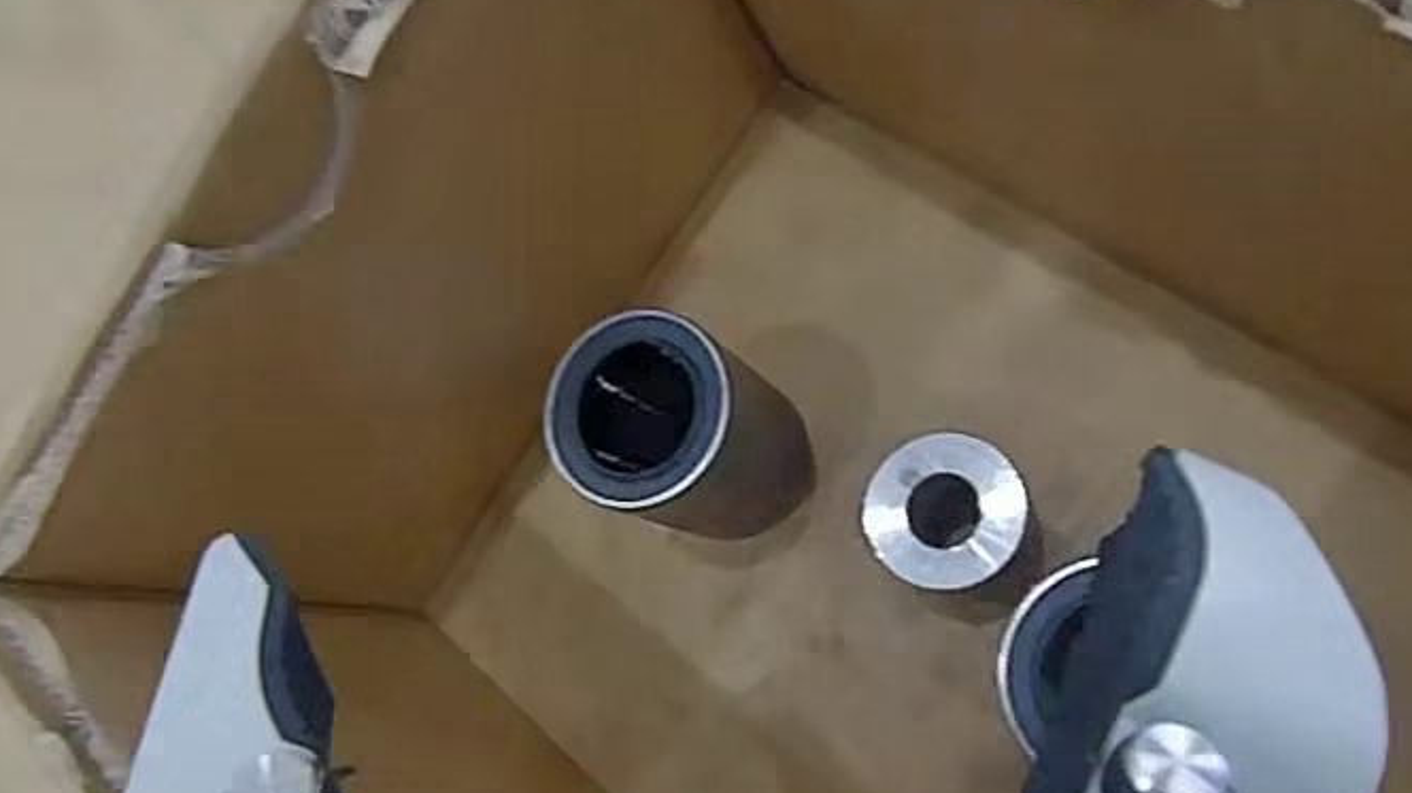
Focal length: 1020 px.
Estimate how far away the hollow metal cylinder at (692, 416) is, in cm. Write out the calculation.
True size ≈ 4.7 cm
Endpoints: (618, 510), (738, 359)
Apparent size = √((738 − 618)² + (510 − 359)²) = 193 px
Depth = focal length × true size ÷ apparent size = 1020 × 4.7 ÷ 193 = 24.8 cm
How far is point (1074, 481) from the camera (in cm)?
27.6
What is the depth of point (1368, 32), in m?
0.13
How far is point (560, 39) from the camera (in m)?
0.25
